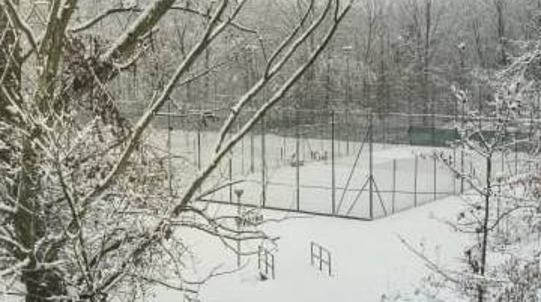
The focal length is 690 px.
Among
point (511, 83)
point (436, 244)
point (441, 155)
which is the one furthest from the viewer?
point (436, 244)

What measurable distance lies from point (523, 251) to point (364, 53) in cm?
5491

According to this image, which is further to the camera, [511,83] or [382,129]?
[382,129]

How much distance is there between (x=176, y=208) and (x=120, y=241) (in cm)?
58

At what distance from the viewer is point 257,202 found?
29435 millimetres

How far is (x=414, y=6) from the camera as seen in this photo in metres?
61.8

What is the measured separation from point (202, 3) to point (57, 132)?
4409mm

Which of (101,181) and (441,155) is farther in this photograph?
(441,155)

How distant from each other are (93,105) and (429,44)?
5594 cm

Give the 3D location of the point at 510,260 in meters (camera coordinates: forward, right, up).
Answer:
(8.37, 2.98, -1.37)

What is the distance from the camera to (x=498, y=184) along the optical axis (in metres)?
10.7

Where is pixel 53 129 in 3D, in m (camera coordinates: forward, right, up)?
(5.55, -1.67, 0.17)

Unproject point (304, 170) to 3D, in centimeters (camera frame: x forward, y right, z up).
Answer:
(3785, 189, -105)

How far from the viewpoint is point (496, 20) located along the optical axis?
6255 cm

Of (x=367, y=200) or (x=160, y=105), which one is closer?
(x=160, y=105)

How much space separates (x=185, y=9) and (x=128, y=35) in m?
1.01

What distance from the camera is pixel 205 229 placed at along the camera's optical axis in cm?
695

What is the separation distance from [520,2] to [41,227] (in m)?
59.9

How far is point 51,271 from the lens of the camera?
24.1ft

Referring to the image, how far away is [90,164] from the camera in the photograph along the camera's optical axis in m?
7.50

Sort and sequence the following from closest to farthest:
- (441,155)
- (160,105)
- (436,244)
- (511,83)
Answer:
(160,105) → (511,83) → (441,155) → (436,244)

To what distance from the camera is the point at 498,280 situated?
8.46 meters

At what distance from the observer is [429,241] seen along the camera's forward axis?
22.6 metres
